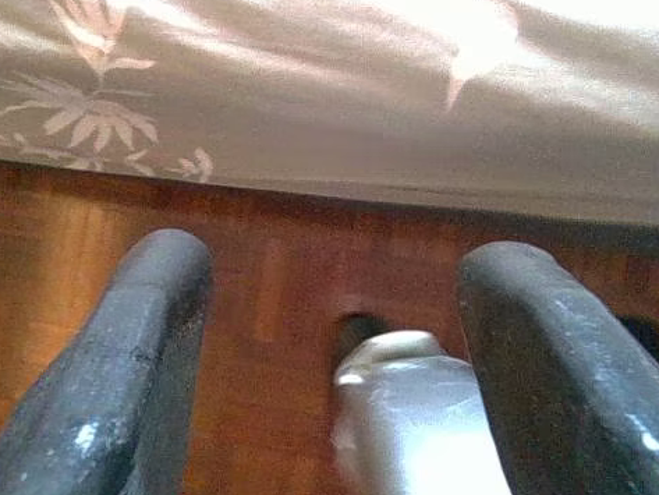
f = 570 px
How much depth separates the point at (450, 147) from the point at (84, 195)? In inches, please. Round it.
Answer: Roughly 14 inches.
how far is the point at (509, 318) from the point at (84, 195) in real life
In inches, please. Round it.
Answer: Roughly 28 inches.
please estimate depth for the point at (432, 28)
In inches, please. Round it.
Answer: Roughly 11 inches.
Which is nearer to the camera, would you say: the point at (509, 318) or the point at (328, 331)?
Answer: The point at (509, 318).
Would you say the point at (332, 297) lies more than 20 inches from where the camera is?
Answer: Yes.
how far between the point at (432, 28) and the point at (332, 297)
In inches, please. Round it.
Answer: Roughly 18 inches.
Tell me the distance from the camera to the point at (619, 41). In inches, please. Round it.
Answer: Roughly 10 inches.
